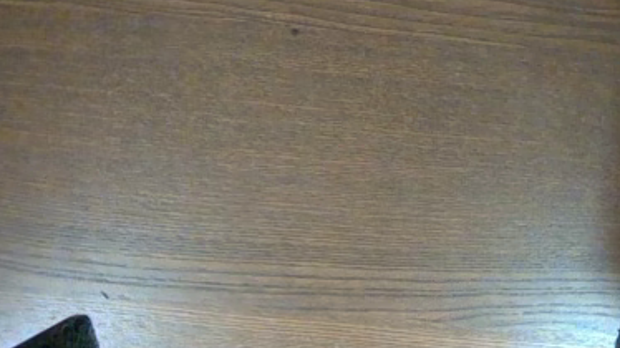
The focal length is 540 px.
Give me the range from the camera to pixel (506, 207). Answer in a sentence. From the viewpoint of this photo, pixel (506, 207) is 305 mm away.
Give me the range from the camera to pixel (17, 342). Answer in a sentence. From the viewpoint of this photo, pixel (17, 342) is 368 mm away.
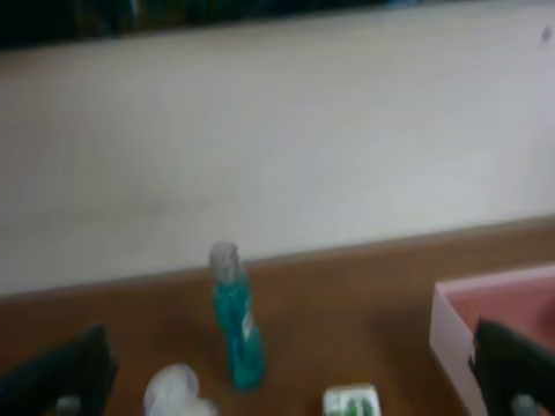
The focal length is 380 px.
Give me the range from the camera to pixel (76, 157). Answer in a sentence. From the viewpoint of this photo, pixel (76, 157) is 603 mm away.
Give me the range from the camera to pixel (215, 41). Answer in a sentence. From the viewpoint of this photo, pixel (215, 41) is 541 mm away.
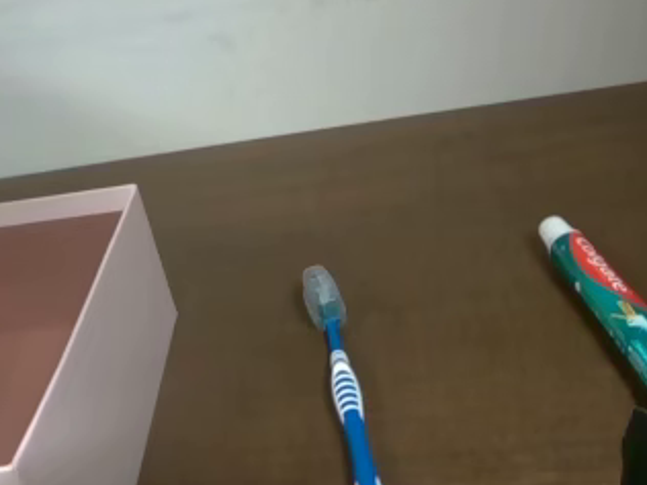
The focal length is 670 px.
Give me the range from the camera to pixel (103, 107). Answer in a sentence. From the viewpoint of this photo, pixel (103, 107) is 601 mm away.
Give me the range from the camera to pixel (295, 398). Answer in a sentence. From the viewpoint of this photo, pixel (295, 398) is 337 mm away.
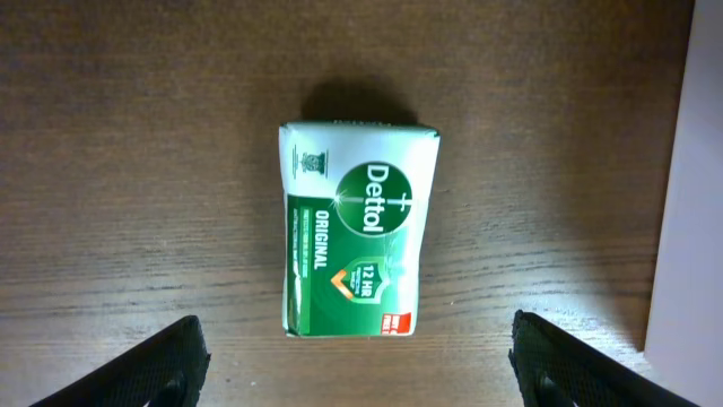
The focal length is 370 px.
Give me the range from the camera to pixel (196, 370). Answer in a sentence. From the viewpoint of this photo, pixel (196, 370) is 91 mm away.
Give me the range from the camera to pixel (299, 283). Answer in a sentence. From the viewpoint of this photo, pixel (299, 283) is 141 mm away.
